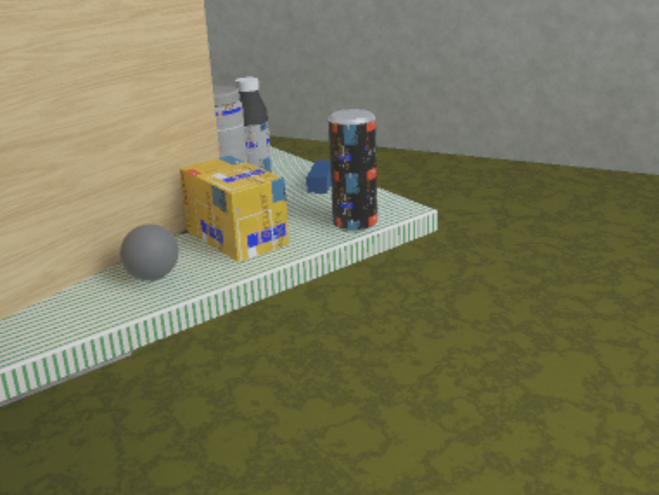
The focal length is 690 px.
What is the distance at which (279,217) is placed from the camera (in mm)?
749

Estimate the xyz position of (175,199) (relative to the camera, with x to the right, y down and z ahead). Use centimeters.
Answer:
(-17.5, -5.5, 79.6)

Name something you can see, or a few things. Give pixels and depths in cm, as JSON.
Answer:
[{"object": "box", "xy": [236, 206], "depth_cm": 71.1}, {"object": "can", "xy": [353, 170], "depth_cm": 75.8}, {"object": "ball", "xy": [149, 251], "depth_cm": 67.7}]

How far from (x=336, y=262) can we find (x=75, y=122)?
0.304 m

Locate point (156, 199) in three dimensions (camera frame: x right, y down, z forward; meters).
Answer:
(-0.191, -0.054, 0.773)

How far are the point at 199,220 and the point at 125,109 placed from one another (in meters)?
0.147

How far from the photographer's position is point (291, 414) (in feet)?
6.164

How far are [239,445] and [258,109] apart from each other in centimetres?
110.4

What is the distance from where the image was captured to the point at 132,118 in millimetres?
719

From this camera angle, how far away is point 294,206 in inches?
34.48

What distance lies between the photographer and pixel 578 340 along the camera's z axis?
83.26 inches

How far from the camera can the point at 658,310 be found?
2.241 m

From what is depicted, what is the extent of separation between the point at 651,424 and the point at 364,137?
4.582 ft

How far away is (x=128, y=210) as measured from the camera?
2.442 feet

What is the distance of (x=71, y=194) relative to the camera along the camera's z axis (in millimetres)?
682
